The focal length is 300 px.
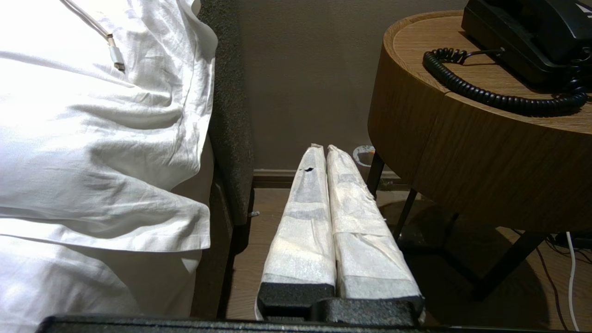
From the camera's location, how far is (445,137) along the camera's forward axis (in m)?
0.360

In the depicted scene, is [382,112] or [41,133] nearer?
[41,133]

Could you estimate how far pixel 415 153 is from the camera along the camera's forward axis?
0.411m

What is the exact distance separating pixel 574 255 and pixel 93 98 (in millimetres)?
1171

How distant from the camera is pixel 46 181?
0.730 ft

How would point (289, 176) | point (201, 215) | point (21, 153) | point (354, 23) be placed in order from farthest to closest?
point (289, 176)
point (354, 23)
point (201, 215)
point (21, 153)

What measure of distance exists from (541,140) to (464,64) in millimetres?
161

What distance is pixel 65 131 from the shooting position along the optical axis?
0.773 feet

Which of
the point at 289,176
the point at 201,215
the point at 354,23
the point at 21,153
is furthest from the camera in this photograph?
the point at 289,176

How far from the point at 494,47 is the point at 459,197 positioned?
0.220 m

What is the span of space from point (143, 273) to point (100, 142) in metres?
0.138

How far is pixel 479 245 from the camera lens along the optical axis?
0.887 m

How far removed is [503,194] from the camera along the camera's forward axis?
0.356m

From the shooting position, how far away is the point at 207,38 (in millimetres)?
398

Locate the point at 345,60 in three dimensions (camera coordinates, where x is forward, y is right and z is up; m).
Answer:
(0.730, 0.117, 0.267)

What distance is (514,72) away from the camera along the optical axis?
15.32 inches

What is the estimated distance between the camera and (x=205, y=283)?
1.698 ft

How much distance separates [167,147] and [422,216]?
2.773 feet

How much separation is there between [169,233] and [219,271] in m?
0.380

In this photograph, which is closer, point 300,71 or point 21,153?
point 21,153

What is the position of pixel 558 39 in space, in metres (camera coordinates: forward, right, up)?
(0.333, 0.292, 0.146)

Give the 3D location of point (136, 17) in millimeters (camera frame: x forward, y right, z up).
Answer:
(345, -188, 177)
